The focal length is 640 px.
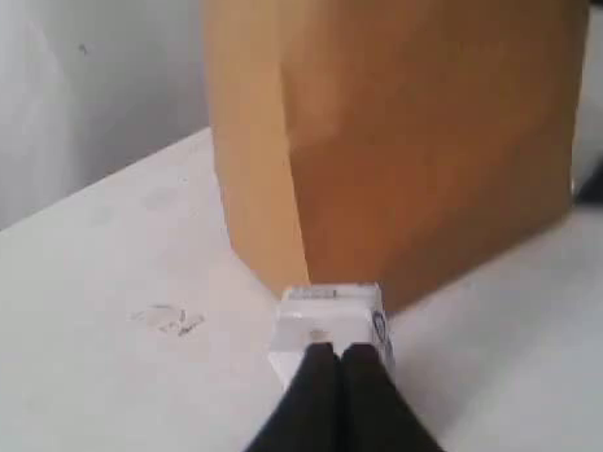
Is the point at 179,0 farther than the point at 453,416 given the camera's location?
Yes

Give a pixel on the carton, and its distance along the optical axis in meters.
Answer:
(331,319), 0.287 meters

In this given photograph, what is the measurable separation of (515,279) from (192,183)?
0.34 metres

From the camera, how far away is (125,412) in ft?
1.34

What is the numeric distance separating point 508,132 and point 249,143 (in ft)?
0.51

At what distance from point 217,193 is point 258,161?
24.8 centimetres

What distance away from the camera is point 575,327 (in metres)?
0.37

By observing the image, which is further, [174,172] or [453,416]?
[174,172]

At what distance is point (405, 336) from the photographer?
15.69 inches

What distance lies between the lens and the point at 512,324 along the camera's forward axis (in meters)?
0.39

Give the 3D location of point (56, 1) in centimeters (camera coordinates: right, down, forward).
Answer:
(-23.3, -21.4, 62.5)

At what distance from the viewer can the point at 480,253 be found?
1.404 ft

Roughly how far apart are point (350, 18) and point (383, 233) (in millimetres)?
133

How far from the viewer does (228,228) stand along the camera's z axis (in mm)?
512

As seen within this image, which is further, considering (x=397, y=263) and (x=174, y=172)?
(x=174, y=172)

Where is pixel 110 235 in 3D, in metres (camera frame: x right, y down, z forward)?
(-0.173, 0.008, 0.592)

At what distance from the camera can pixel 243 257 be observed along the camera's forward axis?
500 millimetres

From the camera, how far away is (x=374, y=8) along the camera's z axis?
0.932 feet

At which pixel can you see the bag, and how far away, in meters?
[411,108], 0.326 meters
